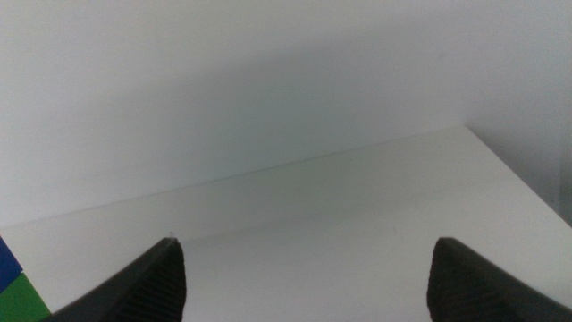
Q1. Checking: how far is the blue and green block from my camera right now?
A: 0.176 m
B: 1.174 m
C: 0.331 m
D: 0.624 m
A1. C

